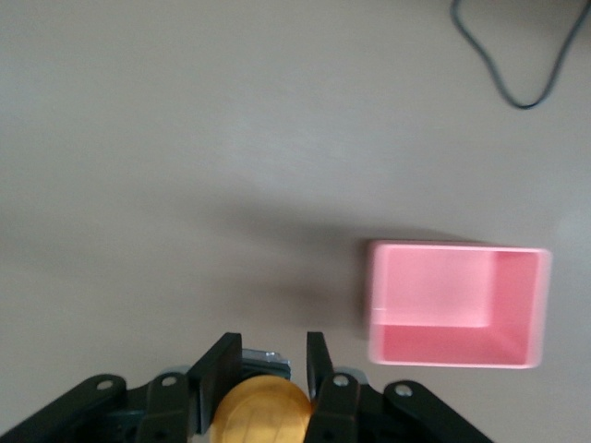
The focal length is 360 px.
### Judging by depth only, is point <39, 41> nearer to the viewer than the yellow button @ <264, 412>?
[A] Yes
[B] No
[B]

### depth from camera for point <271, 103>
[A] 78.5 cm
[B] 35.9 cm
[B]

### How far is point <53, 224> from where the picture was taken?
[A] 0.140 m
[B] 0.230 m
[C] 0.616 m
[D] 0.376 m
[D]

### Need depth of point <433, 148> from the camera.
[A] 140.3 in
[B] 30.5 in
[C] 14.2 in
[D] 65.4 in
[C]

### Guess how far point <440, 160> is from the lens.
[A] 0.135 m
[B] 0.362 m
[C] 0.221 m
[B]

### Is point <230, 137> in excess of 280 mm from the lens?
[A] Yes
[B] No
[A]

